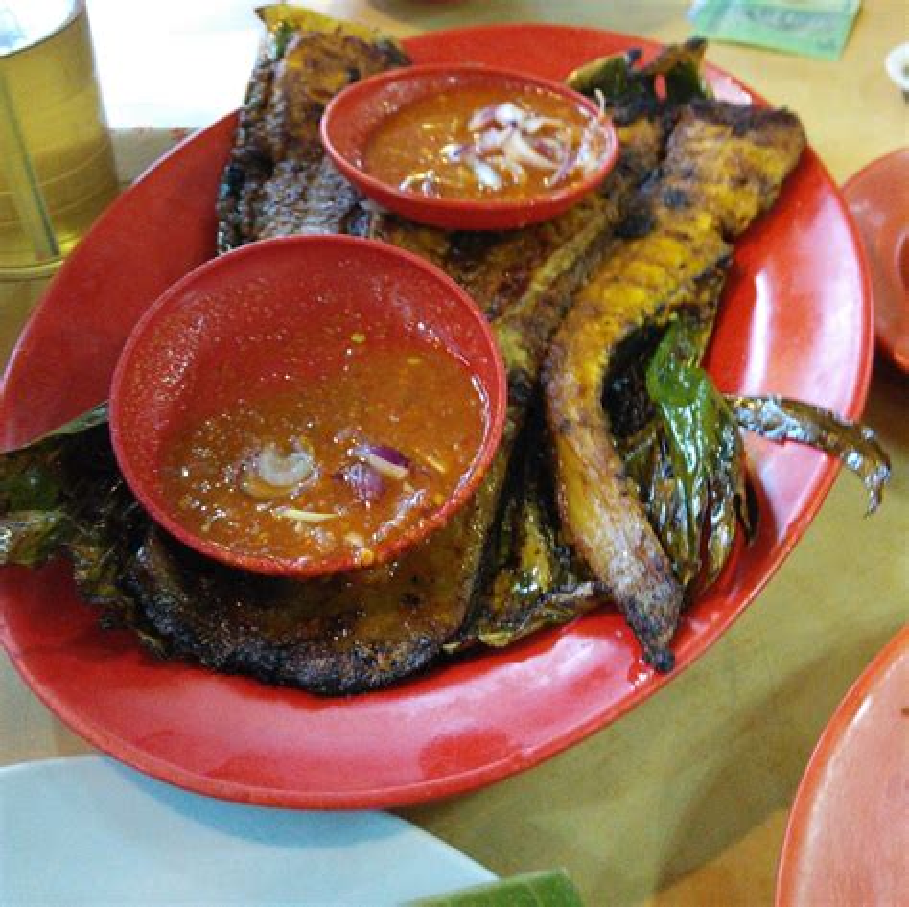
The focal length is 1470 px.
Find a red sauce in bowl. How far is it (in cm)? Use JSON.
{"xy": [330, 455], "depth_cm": 39.7}
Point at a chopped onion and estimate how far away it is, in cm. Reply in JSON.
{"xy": [277, 472], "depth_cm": 39.2}
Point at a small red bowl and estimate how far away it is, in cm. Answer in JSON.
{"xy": [254, 348], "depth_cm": 42.1}
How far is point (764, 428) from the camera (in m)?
0.412
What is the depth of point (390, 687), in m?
0.380
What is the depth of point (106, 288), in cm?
45.4
